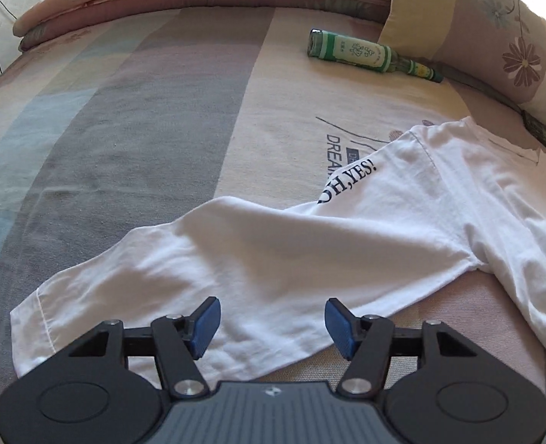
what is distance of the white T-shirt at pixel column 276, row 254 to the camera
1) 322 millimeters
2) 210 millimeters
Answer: 2) 210 millimeters
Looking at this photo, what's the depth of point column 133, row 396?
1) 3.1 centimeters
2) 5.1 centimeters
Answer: 2) 5.1 centimeters
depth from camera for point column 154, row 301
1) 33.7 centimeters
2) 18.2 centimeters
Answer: 2) 18.2 centimeters
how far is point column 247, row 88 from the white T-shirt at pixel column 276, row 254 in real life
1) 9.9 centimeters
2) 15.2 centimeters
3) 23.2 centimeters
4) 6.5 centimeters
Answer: 3) 23.2 centimeters
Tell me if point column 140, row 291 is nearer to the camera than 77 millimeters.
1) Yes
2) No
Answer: 2) No
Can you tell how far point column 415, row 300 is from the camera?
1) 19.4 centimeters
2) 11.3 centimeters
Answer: 1) 19.4 centimeters
